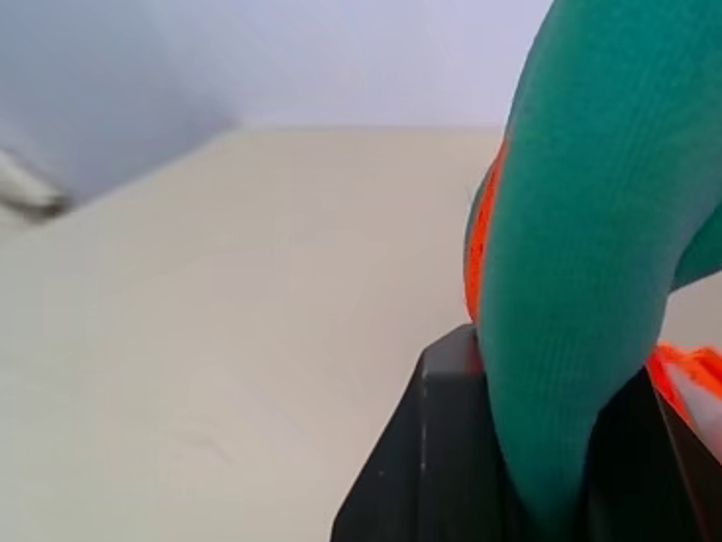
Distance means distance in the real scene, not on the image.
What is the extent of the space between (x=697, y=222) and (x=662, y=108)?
11 millimetres

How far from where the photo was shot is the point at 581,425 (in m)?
0.061

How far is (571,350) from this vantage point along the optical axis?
2.32 inches

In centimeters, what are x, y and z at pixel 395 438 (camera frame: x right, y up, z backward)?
(0.3, -1.4, -6.6)

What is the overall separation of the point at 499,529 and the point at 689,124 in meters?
0.033

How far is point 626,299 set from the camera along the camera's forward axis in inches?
2.28

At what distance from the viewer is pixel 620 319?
58 mm

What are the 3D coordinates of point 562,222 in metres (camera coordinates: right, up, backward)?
(0.015, 0.004, -0.057)

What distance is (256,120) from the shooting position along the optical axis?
2.772 feet

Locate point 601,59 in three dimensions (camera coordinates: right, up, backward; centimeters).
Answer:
(1.7, 1.5, -5.5)

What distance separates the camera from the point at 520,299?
0.059m

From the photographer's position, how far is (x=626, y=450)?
0.199ft

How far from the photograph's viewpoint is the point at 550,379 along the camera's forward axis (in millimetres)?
60

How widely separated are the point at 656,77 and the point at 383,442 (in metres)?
0.037

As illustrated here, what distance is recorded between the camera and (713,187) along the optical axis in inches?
2.27
